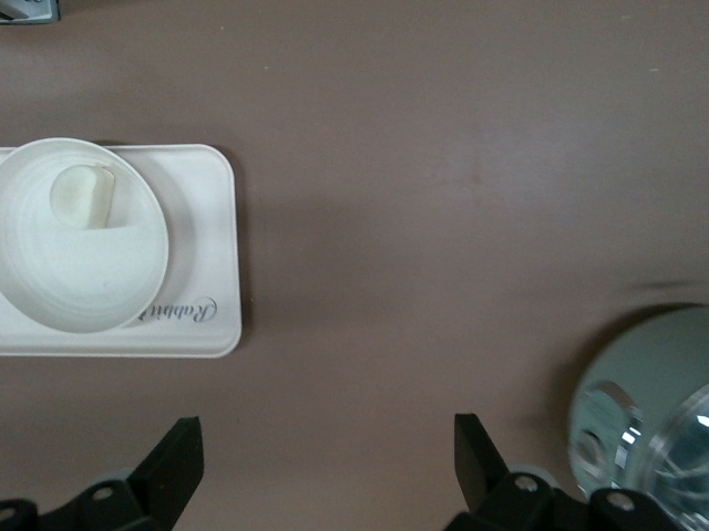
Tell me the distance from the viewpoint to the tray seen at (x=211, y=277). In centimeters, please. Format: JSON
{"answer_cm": 45.1}
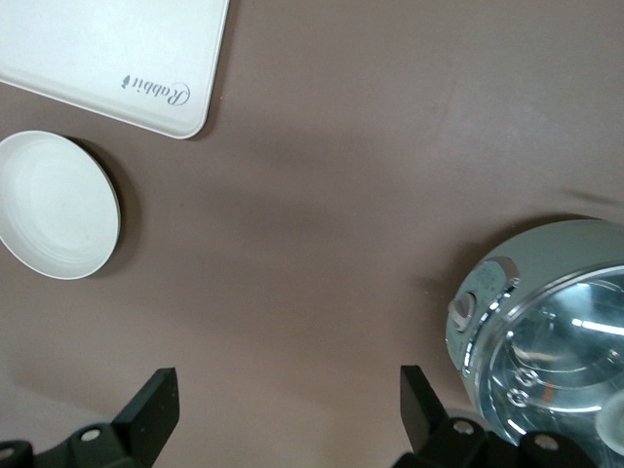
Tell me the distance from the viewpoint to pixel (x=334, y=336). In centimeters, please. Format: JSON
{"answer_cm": 49.3}
